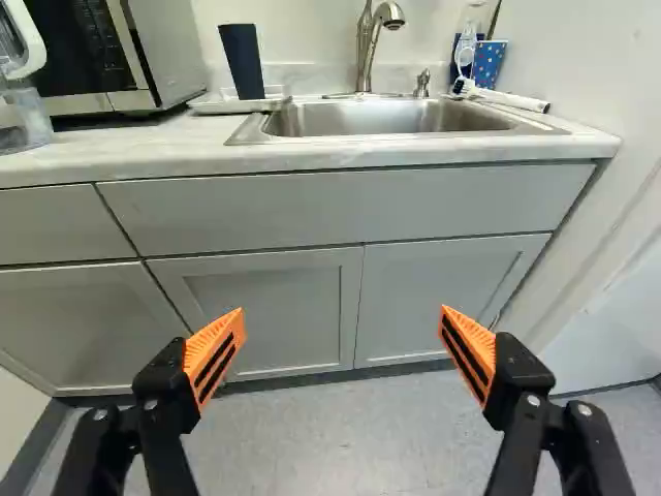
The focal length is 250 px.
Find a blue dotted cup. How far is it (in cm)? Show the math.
Position in the image: (490, 65)
Endpoints: (474, 61), (501, 65)
Apparent size = √((501 − 474)² + (65 − 61)²) = 27 px
Physical size ≈ 8.6 cm
Depth = focal length × physical size / apparent size = 250 × 8.6 / 27 = 79.6 cm
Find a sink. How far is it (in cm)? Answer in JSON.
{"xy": [372, 120], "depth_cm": 77.3}
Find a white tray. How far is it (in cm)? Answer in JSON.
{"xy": [217, 104], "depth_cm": 56.8}
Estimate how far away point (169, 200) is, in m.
0.420
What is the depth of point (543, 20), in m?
0.591
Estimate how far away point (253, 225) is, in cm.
47.5
